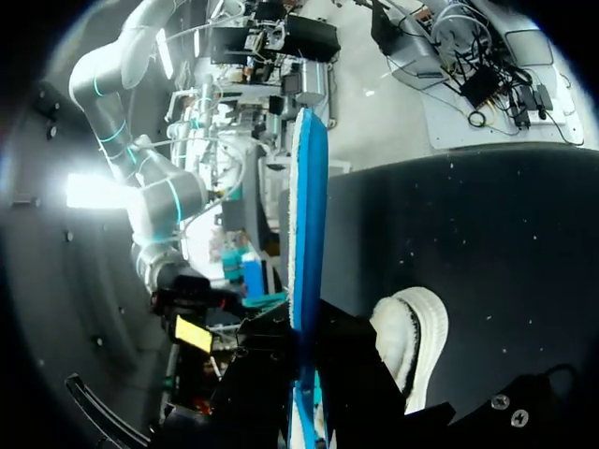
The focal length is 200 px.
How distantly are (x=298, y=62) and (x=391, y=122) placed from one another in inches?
47.51

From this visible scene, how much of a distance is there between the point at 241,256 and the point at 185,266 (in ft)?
5.827

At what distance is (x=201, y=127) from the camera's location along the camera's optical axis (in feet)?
4.416

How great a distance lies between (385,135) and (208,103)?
142.6 centimetres

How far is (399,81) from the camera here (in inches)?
33.14

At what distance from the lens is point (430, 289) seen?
16.7 cm

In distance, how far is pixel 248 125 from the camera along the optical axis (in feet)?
10.827

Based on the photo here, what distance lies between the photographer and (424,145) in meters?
0.816

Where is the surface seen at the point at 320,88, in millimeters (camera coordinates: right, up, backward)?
(140, 1284, -1460)

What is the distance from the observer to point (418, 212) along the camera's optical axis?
18.0 centimetres

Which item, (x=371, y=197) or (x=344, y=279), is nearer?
(x=371, y=197)

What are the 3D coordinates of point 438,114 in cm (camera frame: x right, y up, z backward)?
(60.2, 52.1, -62.7)

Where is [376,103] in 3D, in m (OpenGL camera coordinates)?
(0.482, 0.852, -1.072)

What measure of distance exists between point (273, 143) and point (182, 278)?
3.204m

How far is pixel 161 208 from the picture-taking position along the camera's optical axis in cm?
28.7

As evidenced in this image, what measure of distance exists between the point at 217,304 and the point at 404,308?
0.241 meters

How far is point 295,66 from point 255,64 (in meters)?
0.451

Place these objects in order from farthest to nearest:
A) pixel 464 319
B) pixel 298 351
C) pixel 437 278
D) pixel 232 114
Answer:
pixel 232 114
pixel 437 278
pixel 464 319
pixel 298 351

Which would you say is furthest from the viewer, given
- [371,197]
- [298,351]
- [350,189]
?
[350,189]

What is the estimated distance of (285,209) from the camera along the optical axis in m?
0.604

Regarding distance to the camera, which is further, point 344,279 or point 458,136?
point 458,136

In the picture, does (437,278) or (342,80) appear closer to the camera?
(437,278)

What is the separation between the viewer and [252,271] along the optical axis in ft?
5.002
